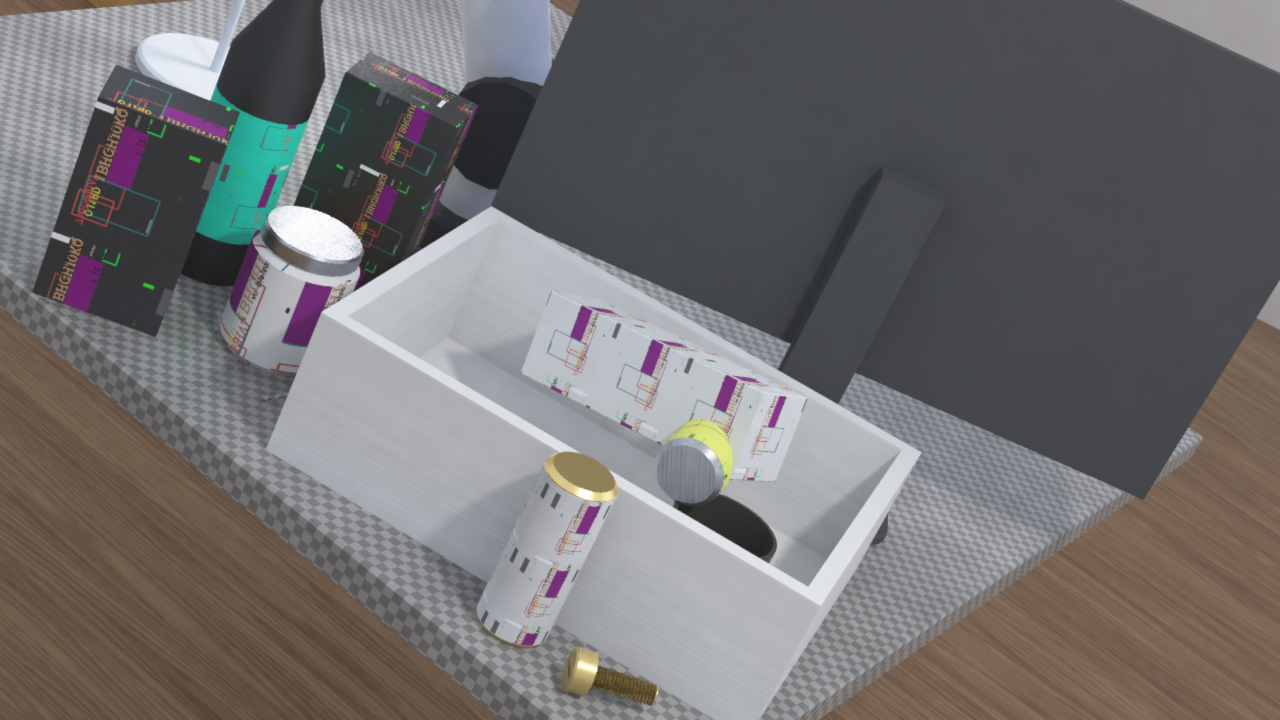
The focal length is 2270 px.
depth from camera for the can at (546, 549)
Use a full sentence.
The camera is separated from the can at (546, 549) by 1.51 m.
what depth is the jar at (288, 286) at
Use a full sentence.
By my estimate, the jar at (288, 286) is 1.68 m from the camera.
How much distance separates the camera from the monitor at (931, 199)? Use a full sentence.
The monitor at (931, 199) appears at a camera distance of 1.80 m.
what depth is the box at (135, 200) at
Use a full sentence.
The box at (135, 200) lies at roughly 1.65 m from the camera.
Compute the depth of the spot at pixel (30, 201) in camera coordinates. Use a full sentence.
Measured from the camera, the spot at pixel (30, 201) is 1.80 m away.
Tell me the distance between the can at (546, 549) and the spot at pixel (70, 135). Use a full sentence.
The distance from the can at (546, 549) to the spot at pixel (70, 135) is 0.67 m.
